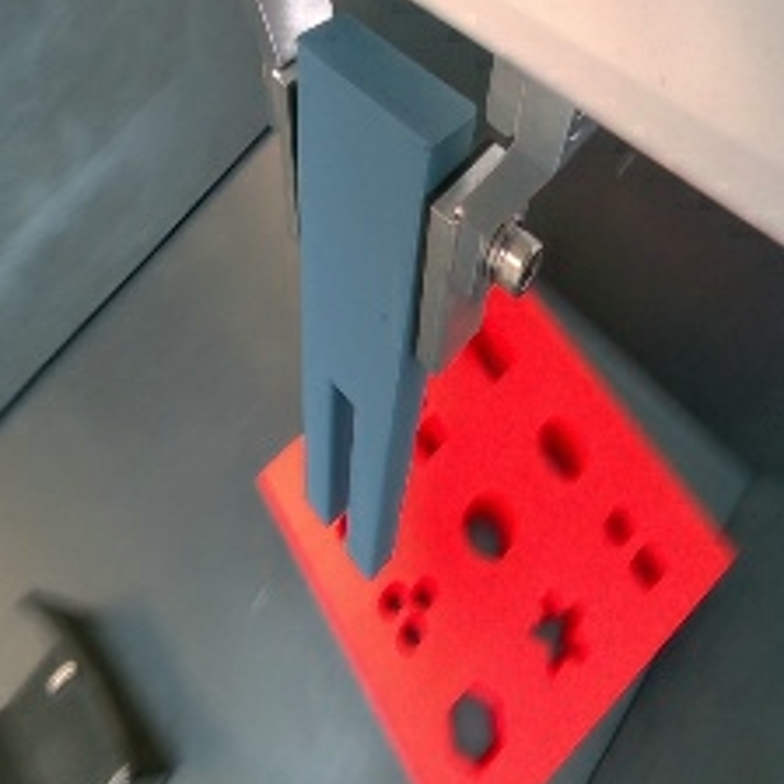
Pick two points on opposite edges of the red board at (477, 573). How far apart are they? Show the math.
Actual size ≈ 23.0 cm
Edge pixels: (356, 667), (645, 445)
Size in pixels = √((645 - 356)² + (667 - 445)²) = 364 px
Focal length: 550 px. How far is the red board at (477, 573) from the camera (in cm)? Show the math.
Distance from the camera = focal length × actual size / size in pixels = 550 × 23.0 / 364 = 34.8 cm
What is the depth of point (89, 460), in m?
0.47
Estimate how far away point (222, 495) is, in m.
0.45
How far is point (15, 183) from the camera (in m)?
0.47
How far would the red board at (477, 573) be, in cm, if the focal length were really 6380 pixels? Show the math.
Distance from the camera = focal length × actual size / size in pixels = 6380 × 23.0 / 364 = 403.1 cm
